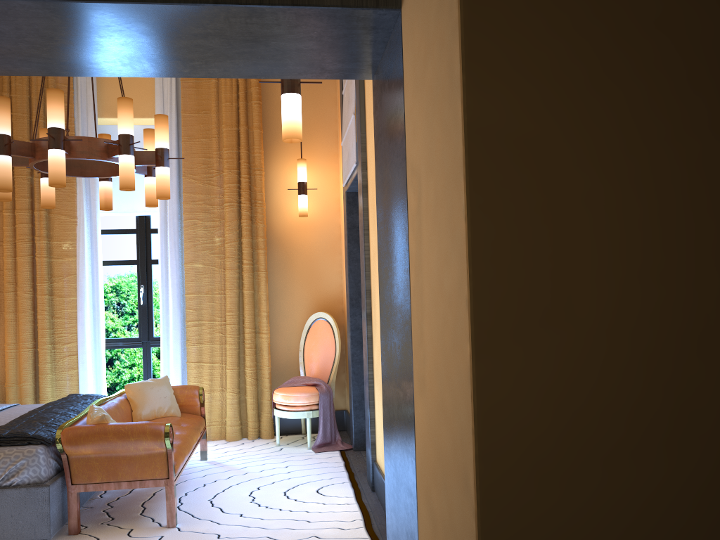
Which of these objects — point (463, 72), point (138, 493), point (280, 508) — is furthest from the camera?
point (138, 493)

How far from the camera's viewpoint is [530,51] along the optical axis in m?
1.23

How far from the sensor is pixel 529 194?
1.23 metres

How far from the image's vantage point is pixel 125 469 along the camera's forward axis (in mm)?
3517

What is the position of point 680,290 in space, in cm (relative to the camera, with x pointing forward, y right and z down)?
(126, 65, 1)

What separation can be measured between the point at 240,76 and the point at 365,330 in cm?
222

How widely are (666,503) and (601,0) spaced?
1.02 metres

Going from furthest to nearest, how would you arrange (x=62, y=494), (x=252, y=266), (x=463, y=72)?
(x=252, y=266), (x=62, y=494), (x=463, y=72)

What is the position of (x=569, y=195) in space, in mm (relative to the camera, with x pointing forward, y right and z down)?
(1238, 415, -175)

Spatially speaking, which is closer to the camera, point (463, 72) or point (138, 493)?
point (463, 72)

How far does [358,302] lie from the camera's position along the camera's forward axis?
5.20 m

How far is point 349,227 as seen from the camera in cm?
521

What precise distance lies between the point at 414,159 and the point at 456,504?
0.87 metres

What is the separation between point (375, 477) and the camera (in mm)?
4061

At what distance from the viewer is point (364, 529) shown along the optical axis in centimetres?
343

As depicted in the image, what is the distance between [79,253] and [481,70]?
16.8 ft

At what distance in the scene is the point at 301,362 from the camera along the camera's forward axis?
5815mm

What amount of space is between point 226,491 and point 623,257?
3553mm

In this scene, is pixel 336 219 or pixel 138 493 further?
pixel 336 219

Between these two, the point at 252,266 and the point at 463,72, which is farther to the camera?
the point at 252,266

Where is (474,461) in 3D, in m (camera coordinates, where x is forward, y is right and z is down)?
(1.21, 0.22, 0.35)

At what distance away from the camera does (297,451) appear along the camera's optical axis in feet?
17.1

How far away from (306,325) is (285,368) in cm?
47
